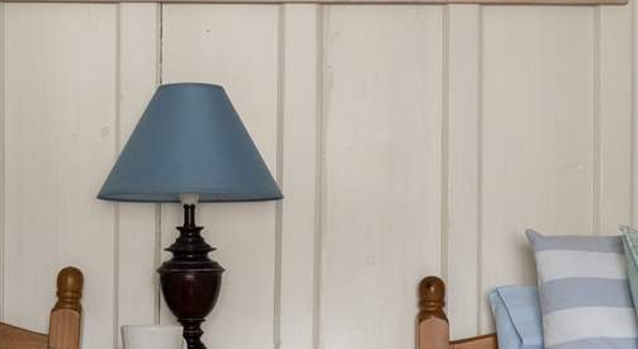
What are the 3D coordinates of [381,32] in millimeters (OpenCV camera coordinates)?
(107, -248, 2182)

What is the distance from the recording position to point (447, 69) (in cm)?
219

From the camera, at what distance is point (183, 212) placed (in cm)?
207

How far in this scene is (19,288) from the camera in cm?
210

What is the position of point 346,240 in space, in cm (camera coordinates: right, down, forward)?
(5, 12, 216)

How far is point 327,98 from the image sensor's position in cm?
217

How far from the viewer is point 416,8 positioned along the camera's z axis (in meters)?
2.19

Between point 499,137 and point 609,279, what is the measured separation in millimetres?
387

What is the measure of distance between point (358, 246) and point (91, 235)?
47 centimetres

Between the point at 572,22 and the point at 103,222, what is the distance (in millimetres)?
896

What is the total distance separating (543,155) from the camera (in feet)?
7.21

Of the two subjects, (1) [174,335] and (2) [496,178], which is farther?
(2) [496,178]

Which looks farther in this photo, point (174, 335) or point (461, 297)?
point (461, 297)

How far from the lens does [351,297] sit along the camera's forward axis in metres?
2.15

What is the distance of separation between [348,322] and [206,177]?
0.43 m

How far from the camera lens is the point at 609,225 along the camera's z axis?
86.9 inches

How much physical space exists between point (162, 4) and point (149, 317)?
0.55 metres

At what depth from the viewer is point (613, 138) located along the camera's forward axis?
2214mm

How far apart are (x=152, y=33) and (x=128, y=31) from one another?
0.04 metres

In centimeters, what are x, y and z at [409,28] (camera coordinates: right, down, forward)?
(16, -25, 219)
